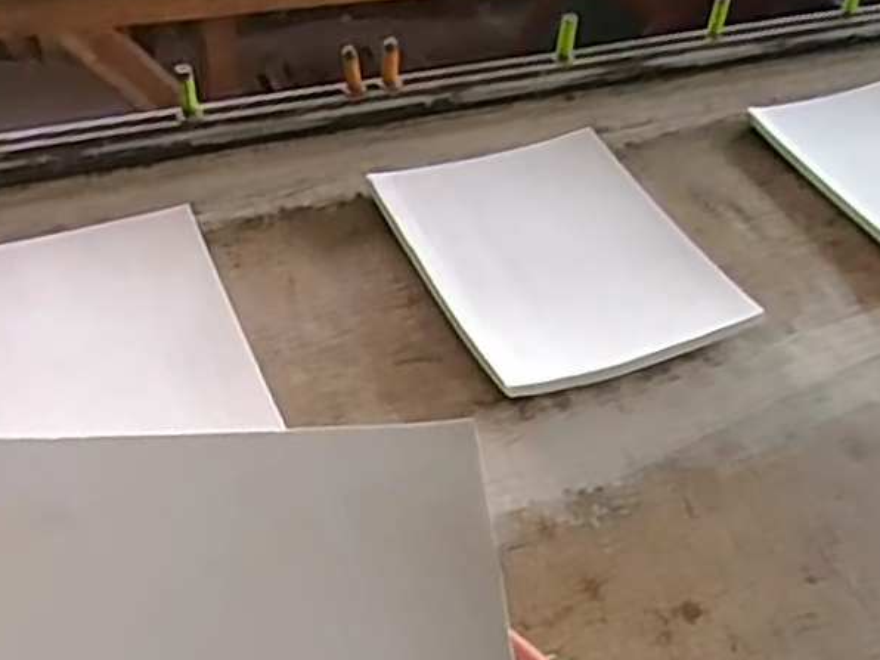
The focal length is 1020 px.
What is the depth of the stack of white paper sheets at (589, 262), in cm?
82.3
